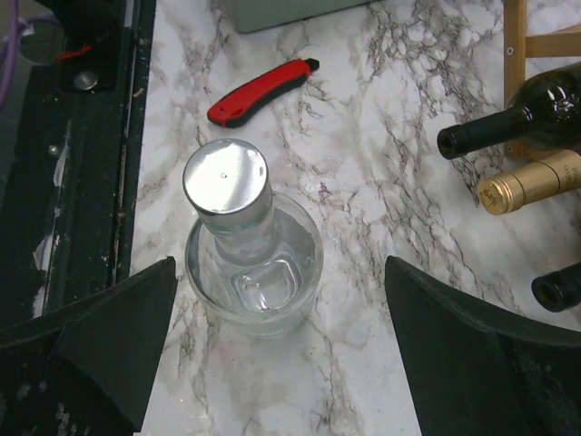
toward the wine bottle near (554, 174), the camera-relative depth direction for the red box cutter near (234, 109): closer
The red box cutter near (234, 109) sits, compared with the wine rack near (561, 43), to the left in the photo.
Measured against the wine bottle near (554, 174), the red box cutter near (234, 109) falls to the left in the image.
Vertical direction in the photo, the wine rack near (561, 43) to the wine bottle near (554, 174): down.
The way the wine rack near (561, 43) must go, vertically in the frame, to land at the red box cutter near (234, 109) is down.
